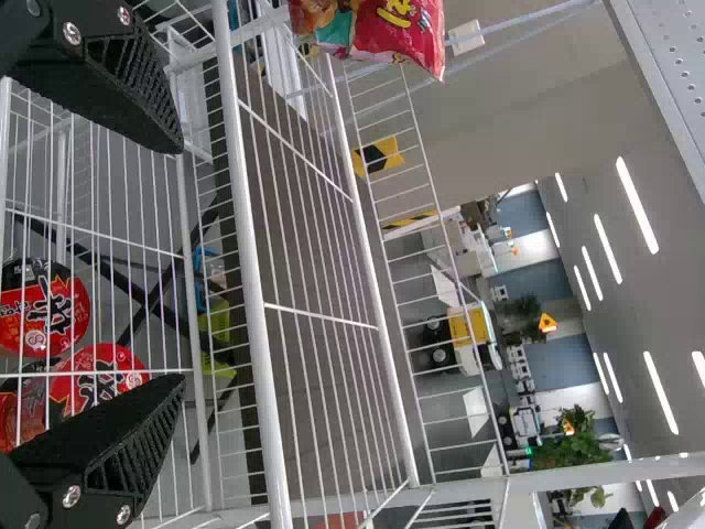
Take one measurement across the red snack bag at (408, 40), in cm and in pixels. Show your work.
Real span ≈ 11.1 cm
Endpoints: (353, 40), (444, 40)
Span in pixels = 444 − 353 = 91 px
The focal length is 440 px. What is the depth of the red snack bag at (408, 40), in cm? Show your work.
Distance from the camera = focal length × real span ÷ span in pixels = 440 × 11.1 ÷ 91 = 53.7 cm
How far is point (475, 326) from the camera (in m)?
4.60
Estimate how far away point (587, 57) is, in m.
1.47
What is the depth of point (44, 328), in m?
0.58
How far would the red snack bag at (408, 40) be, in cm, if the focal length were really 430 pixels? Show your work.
Distance from the camera = focal length × real span ÷ span in pixels = 430 × 11.1 ÷ 91 = 52.5 cm
